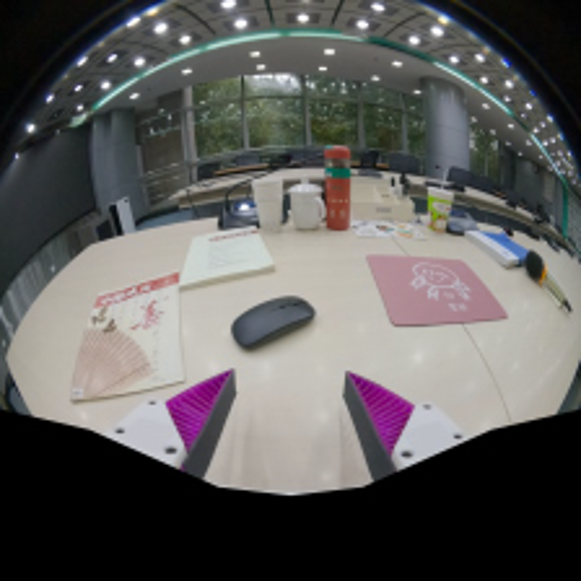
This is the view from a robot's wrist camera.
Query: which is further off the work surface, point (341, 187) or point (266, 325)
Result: Point (341, 187)
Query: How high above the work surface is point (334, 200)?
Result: 81 millimeters
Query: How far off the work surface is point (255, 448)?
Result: 0 millimeters
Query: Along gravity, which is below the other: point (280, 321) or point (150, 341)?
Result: Point (150, 341)
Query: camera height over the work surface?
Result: 209 millimeters
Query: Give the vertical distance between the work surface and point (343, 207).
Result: 63 millimeters
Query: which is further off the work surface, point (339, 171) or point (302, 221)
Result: Point (339, 171)
